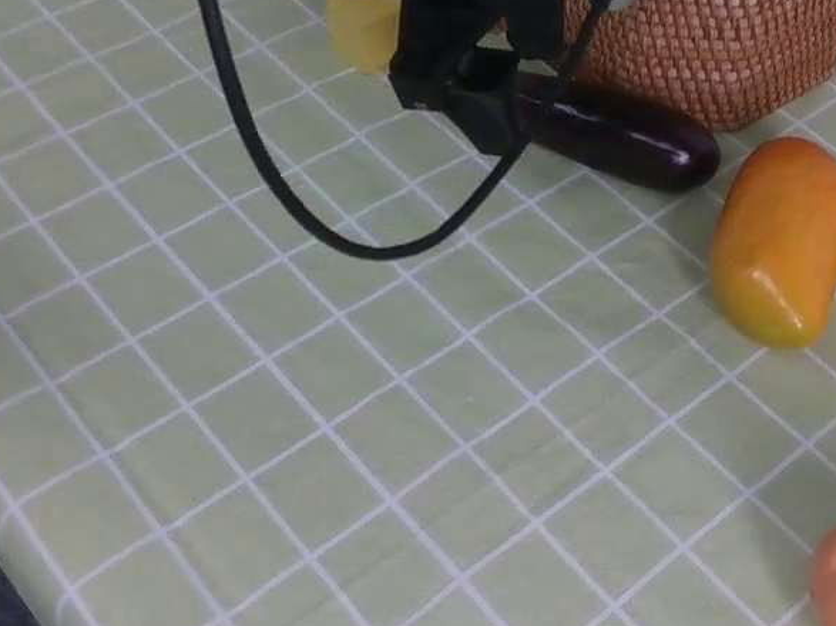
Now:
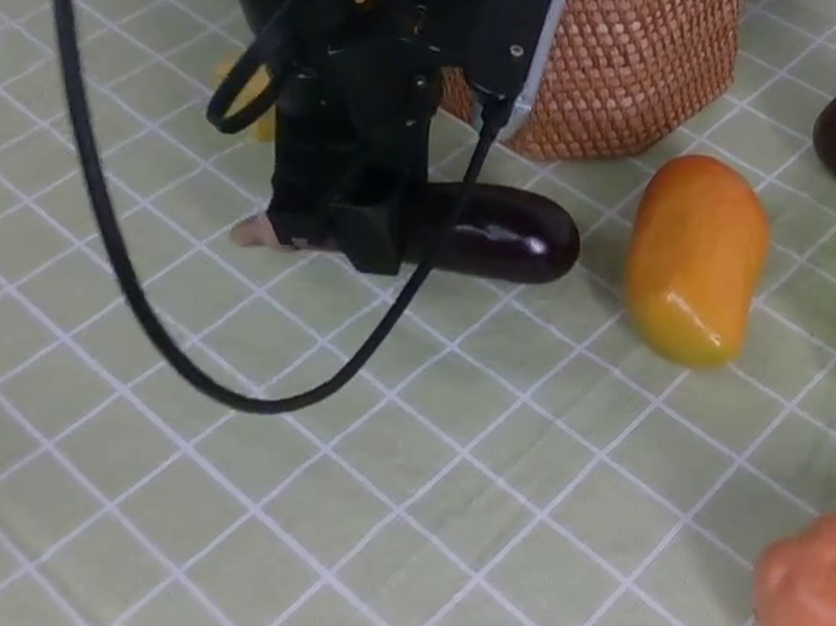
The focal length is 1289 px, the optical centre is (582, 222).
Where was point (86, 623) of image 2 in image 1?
[152, 516]
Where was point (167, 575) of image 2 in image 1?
[235, 479]
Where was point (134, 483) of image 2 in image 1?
[212, 387]
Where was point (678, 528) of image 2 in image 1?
[739, 501]
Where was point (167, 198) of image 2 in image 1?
[268, 118]
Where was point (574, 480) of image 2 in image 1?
[641, 441]
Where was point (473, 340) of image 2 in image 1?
[553, 293]
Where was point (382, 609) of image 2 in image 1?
[440, 541]
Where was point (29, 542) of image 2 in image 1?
[105, 431]
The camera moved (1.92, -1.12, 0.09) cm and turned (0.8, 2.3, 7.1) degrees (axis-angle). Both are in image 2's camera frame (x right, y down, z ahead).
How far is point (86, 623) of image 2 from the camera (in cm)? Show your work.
In image 1: (152, 516)
Lens distortion: small
With the camera's turn undone = (152, 516) rotated by (-0.8, -2.3, -7.1) degrees = (134, 594)
Disparity in x = 134 − 86 = 48 px
Pixels from centre = 134 − 582 = -448 px
Depth = (focal length × move right − pixels from centre × move ahead) / disparity = (1289 × 1.92 − (-448) × 0.09) / 48 = (2474.88 − (-40.32)) / 48 = 2515.2 / 48 = 52.4 cm
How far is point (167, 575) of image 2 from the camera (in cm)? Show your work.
In image 1: (235, 479)
Lens distortion: small
With the camera's turn undone = (235, 479) rotated by (-0.8, -2.3, -7.1) degrees = (214, 546)
Disparity in x = 214 − 167 = 47 px
Pixels from centre = 214 − 582 = -368 px
Depth = (focal length × move right − pixels from centre × move ahead) / disparity = (1289 × 1.92 − (-368) × 0.09) / 47 = (2474.88 − (-33.12)) / 47 = 2508 / 47 = 53.4 cm
